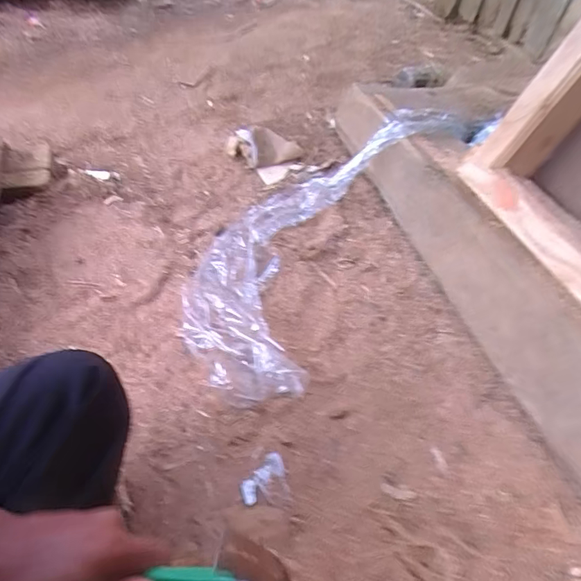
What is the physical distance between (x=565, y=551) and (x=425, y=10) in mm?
1887

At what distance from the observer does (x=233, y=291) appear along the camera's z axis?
28.77 inches

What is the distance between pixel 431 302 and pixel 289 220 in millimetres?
324

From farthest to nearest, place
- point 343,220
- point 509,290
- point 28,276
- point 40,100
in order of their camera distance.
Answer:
point 40,100 > point 343,220 > point 28,276 > point 509,290

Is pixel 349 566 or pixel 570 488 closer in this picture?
pixel 349 566

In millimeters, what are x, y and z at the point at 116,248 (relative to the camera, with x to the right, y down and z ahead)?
(-323, -78, 795)

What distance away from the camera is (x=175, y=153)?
3.274 feet

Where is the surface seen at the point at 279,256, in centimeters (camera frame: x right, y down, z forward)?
(-2.0, -6.5, 81.1)

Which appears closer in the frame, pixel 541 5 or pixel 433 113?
pixel 433 113

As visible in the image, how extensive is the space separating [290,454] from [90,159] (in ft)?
2.529

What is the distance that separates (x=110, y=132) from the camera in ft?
3.314

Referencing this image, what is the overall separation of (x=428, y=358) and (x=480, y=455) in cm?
16.4

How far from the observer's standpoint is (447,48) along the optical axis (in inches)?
59.59

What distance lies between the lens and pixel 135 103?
1133 millimetres

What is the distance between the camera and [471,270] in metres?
0.700

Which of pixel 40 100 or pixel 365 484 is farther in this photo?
pixel 40 100

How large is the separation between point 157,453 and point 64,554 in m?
0.295

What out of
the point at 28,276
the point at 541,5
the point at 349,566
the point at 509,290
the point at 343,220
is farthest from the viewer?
the point at 541,5

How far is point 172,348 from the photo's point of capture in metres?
0.678

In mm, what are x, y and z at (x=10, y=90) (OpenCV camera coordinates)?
(-740, -529, 1137)

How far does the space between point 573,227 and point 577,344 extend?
0.168 m

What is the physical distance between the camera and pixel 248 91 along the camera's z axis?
120.5 centimetres

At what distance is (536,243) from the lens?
2.024 ft
